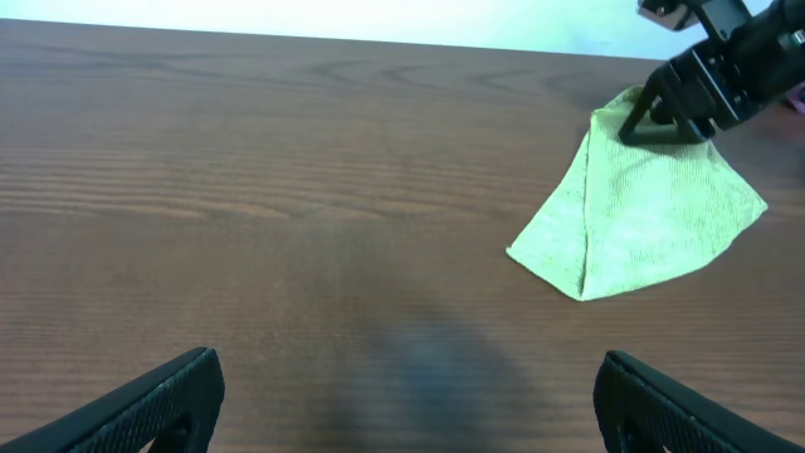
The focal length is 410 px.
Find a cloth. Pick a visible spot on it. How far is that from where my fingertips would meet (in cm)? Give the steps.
Where the fingertips would meet: at (401, 371), depth ≈ 9.5 cm
Cloth: at (649, 208), depth ≈ 36.5 cm
Forward = object depth - fingertip depth = 36.5 - 9.5 = 27.0 cm
Right of the fingertips ≈ 22.0 cm
Down from the fingertips ≈ -5.1 cm
Distance = √(forward² + right² + down²) = √(27.0² + 22.0² + (-5.1)²) = 35.2 cm
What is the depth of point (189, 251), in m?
0.283
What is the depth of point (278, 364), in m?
0.233
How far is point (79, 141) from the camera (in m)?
0.356
